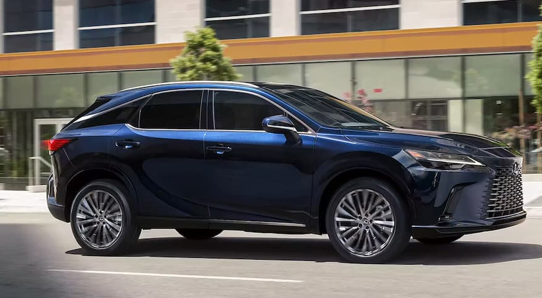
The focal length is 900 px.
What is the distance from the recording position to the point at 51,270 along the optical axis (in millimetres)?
8712

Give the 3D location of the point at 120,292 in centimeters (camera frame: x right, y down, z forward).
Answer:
(-123, 117, 733)

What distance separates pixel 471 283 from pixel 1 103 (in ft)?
89.4

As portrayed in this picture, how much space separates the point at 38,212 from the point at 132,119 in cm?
950

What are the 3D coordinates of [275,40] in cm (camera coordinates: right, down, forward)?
(14, -344, 2840)

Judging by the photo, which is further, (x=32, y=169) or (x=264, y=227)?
(x=32, y=169)

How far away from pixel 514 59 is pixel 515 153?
1774 cm

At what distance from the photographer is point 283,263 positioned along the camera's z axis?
8.81 metres

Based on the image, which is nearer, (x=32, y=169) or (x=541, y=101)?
(x=541, y=101)

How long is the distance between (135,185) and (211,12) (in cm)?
2126

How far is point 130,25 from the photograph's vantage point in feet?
102

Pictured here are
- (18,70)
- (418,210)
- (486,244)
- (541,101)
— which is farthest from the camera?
(18,70)

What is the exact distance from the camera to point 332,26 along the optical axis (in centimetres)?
2813

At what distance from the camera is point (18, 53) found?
32.2m

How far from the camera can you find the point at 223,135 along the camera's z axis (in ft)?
29.5

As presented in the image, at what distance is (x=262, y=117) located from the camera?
8.96 meters

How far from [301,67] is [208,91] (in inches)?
748

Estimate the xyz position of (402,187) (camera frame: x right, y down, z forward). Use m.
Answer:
(1.20, 0.35, 8.22)

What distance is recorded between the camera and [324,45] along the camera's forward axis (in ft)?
91.2

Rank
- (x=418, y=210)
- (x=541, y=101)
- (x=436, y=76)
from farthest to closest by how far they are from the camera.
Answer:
(x=436, y=76) > (x=541, y=101) > (x=418, y=210)

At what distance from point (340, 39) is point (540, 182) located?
24.8 ft

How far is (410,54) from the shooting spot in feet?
87.9

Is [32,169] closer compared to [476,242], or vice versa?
[476,242]
